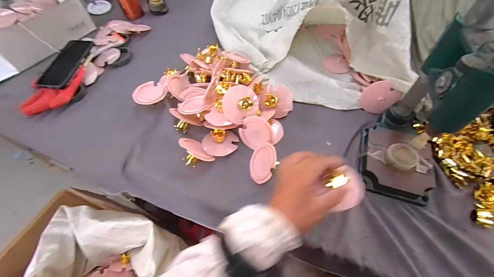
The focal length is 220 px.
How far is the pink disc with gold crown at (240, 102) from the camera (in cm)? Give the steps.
Edge pixels: (240, 84), (240, 124)
True span: about 8.0 cm
Apparent span = 124 - 84 = 40 px
Depth = focal length * true span / apparent span = 220 * 8.0 / 40 = 44.0 cm
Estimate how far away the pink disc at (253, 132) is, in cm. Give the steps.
Edge pixels: (238, 132), (271, 132)
True span: about 6.9 cm
Apparent span = 271 - 238 = 33 px
Depth = focal length * true span / apparent span = 220 * 6.9 / 33 = 46.0 cm
